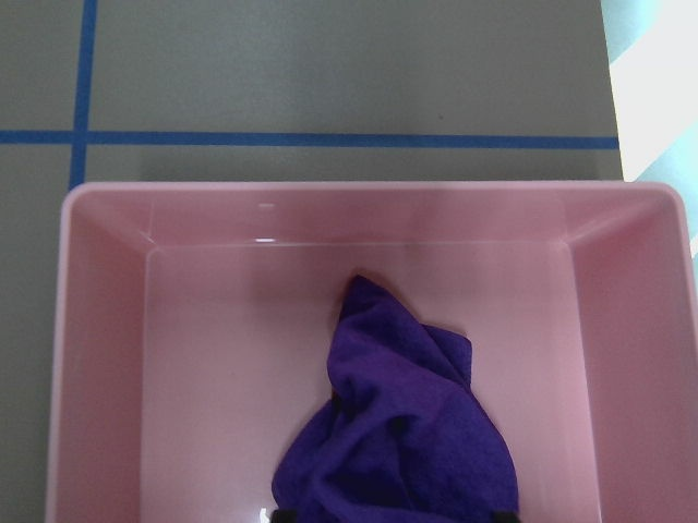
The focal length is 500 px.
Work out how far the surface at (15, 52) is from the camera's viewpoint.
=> around 36.2 cm
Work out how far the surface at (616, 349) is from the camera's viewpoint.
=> around 32.5 cm
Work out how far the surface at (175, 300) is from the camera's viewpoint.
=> around 33.7 cm
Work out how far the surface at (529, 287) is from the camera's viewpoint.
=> around 36.2 cm
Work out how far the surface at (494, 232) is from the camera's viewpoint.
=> around 34.7 cm
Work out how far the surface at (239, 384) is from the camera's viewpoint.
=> around 33.2 cm
